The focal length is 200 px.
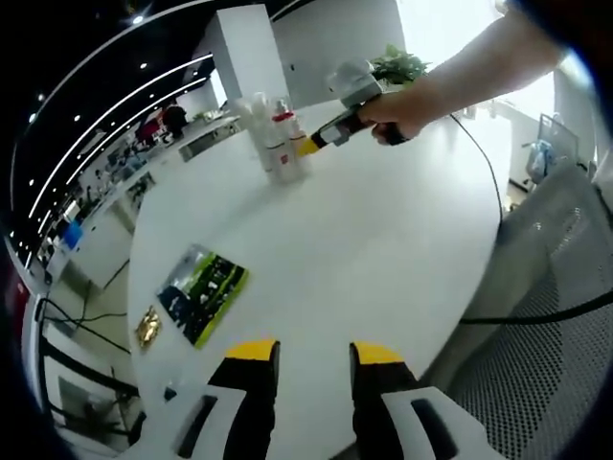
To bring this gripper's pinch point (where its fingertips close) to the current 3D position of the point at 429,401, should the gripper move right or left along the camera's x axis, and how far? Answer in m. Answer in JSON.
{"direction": "right", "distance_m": 0.045}

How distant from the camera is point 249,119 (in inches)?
11.01

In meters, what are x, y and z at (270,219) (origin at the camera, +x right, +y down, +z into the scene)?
(-0.070, -0.046, 0.305)

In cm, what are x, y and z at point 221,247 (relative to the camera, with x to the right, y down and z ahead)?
(-14.4, -0.3, 28.7)

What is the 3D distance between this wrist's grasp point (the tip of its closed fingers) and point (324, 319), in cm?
6.6

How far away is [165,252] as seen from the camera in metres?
0.322

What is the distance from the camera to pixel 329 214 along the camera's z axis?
28.6 centimetres

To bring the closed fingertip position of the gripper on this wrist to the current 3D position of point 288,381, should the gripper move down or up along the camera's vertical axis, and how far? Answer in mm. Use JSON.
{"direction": "down", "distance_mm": 66}

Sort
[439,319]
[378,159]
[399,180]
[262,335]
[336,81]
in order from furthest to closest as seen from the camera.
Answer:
1. [378,159]
2. [399,180]
3. [336,81]
4. [262,335]
5. [439,319]

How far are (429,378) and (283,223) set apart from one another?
0.864 ft

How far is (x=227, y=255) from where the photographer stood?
0.897 feet

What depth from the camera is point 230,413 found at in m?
0.048

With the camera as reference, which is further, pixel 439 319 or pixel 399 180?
pixel 399 180

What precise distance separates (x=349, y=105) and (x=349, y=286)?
0.251m

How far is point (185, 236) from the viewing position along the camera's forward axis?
13.29 inches

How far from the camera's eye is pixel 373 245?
0.764ft

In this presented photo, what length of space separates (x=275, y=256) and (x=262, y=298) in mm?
60

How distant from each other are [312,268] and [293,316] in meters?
0.060

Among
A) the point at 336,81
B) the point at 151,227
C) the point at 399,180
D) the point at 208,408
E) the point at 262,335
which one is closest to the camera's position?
the point at 208,408

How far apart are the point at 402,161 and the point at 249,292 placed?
0.370m

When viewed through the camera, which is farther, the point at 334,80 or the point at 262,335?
the point at 334,80

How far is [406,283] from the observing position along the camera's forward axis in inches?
7.58

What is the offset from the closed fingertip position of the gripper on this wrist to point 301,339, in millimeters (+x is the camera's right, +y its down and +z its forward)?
(-11, 34, 53)

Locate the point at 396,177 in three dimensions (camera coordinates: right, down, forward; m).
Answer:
(0.140, -0.127, 0.321)

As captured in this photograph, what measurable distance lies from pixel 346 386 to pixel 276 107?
417 mm

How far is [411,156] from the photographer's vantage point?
0.370 metres

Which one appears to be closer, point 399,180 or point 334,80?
point 334,80
